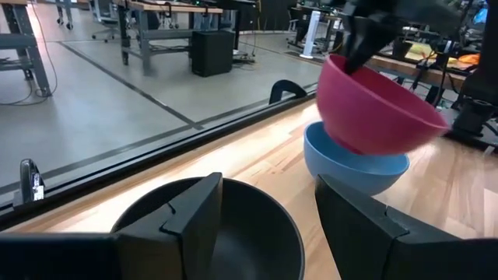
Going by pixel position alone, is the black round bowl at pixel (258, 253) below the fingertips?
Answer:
yep
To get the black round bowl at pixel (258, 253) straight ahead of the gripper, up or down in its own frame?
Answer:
down
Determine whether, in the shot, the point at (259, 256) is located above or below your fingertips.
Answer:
below
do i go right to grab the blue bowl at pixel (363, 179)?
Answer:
yep
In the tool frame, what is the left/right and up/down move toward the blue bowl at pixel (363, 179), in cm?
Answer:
right by 12.6 cm / down by 9.0 cm
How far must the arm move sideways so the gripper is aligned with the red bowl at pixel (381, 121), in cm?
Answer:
right by 11.7 cm
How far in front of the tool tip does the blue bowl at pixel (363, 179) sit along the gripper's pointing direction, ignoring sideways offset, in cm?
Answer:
roughly 17.4 cm
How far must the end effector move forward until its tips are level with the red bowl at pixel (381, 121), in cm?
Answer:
roughly 14.0 cm
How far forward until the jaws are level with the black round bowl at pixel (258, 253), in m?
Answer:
roughly 0.103 m
